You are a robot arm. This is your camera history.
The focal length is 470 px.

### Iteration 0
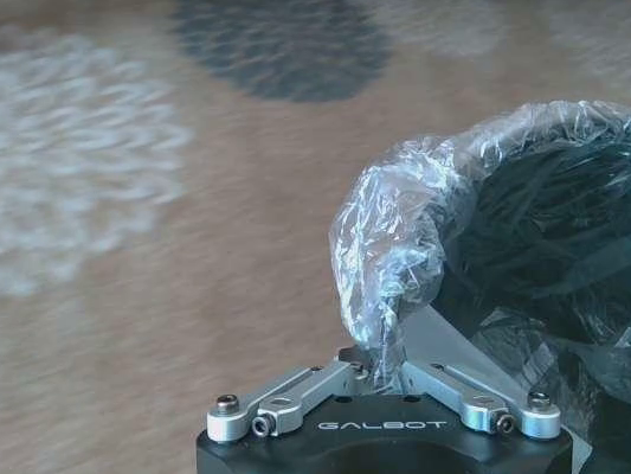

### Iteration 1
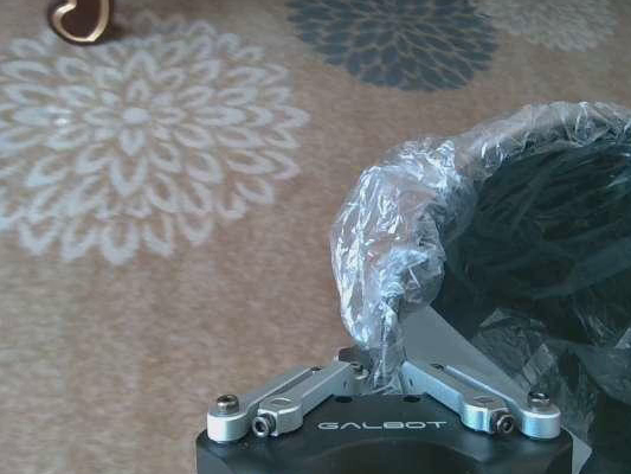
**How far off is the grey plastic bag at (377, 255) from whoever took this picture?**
6.5 inches

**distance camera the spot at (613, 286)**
9.6 inches

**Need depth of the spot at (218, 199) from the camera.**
22.8 inches

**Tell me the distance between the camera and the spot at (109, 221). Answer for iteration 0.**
22.0 inches

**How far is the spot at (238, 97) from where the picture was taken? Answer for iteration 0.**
27.9 inches

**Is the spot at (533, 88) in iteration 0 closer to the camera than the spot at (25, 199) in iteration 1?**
no

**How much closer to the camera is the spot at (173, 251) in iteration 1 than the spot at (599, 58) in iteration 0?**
16.9 inches

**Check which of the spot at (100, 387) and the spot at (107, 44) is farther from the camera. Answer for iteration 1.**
the spot at (107, 44)

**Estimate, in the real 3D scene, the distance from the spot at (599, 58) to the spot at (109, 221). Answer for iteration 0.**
39.7 inches

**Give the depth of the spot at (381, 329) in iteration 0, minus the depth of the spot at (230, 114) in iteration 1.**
-19.5 inches

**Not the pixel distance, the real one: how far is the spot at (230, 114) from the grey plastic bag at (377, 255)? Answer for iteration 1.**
21.4 inches

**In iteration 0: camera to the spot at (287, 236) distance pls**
23.2 inches

